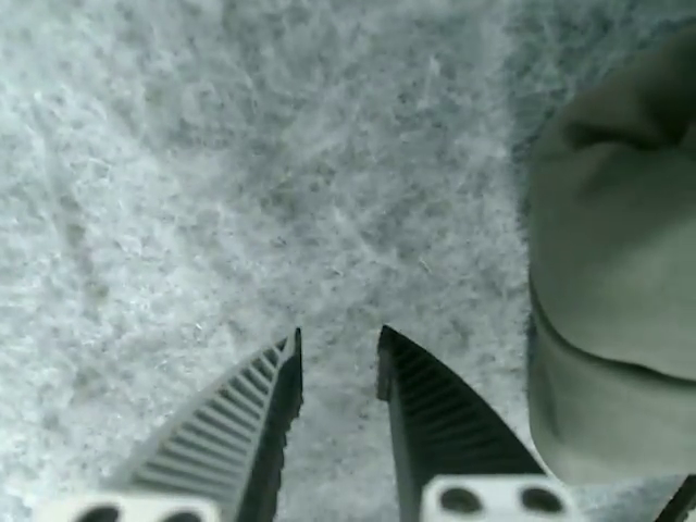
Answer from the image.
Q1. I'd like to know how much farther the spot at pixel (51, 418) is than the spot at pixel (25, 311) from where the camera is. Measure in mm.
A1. The spot at pixel (51, 418) sits 26 millimetres further back.

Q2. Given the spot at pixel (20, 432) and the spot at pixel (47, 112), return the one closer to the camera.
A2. The spot at pixel (47, 112) is in front.

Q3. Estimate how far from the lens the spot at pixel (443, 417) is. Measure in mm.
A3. That's 93 millimetres.

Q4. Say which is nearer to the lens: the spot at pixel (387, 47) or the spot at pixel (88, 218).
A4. The spot at pixel (387, 47) is closer.

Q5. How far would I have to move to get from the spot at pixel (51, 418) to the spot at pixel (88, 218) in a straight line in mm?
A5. Somewhere around 87 millimetres.

